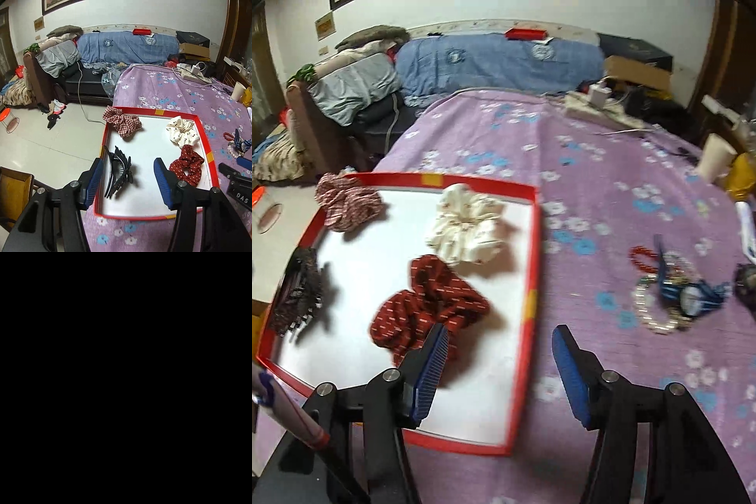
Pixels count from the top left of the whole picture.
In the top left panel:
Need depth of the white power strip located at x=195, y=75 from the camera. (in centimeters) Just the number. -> 50.4
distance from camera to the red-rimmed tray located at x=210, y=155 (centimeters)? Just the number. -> 23.8
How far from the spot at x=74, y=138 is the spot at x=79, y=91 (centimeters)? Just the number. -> 55.3
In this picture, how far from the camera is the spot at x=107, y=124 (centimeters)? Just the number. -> 28.1
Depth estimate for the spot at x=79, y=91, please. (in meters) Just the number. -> 1.310
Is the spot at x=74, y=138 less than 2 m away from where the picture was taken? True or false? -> True.
